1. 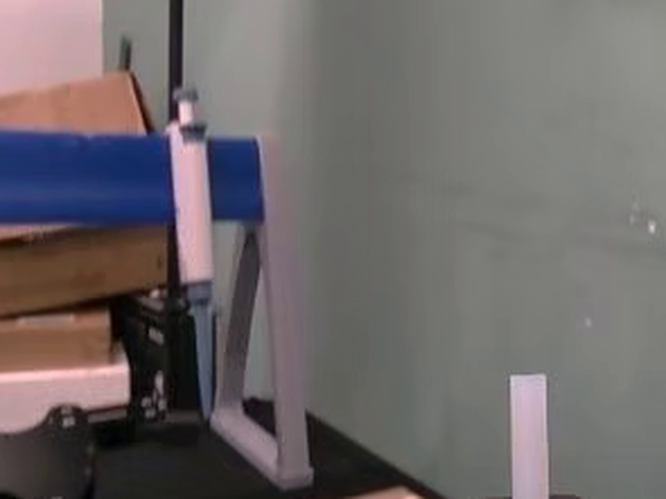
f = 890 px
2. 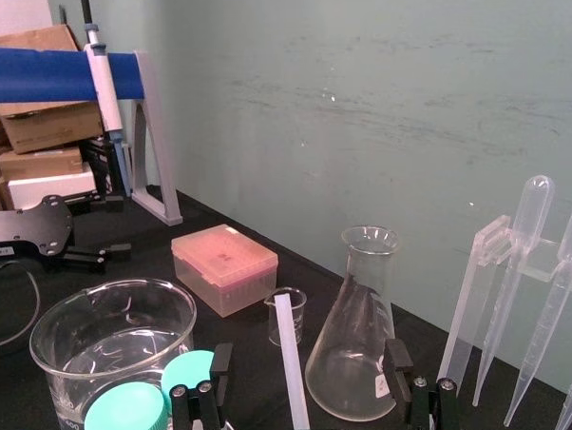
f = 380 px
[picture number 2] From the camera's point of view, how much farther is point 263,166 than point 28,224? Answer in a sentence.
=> Relative to point 28,224, point 263,166 is further back by 64.9 centimeters.
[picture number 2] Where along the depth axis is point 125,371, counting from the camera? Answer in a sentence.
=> Relative to the camera, point 125,371 sits at a depth of 19.0 centimeters.
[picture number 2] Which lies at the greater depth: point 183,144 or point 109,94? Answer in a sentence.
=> From the camera's viewpoint, the farther of point 183,144 and point 109,94 is point 183,144.
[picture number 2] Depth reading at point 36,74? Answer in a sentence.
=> In camera coordinates, point 36,74 has a depth of 50.2 centimeters.
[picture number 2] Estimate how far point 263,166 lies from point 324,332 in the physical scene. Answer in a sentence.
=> The estimated distance from point 263,166 to point 324,332 is 73.3 centimeters.
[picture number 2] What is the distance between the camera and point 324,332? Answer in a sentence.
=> The camera depth at point 324,332 is 31.0 centimeters.
